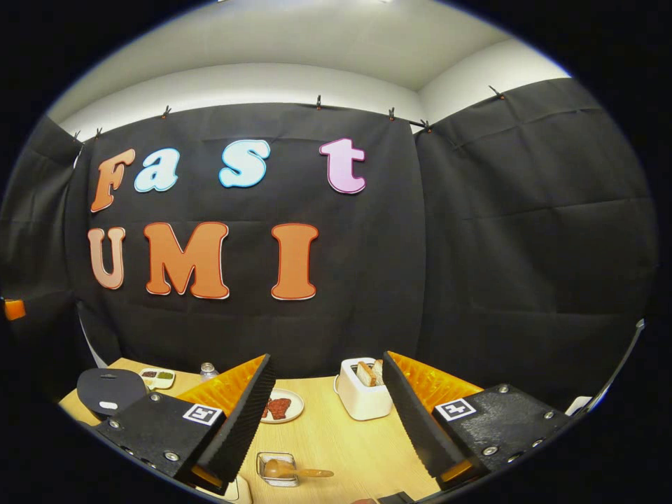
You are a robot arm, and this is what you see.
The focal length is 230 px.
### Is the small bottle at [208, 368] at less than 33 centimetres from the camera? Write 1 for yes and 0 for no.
0

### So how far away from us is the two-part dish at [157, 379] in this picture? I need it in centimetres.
Around 51.9 centimetres

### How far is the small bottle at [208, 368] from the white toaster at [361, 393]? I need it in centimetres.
Around 43.4 centimetres

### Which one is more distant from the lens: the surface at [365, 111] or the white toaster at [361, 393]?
The surface at [365, 111]

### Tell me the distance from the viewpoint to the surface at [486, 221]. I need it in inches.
Around 27.1 inches

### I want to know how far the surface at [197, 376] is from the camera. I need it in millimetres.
Around 639 millimetres

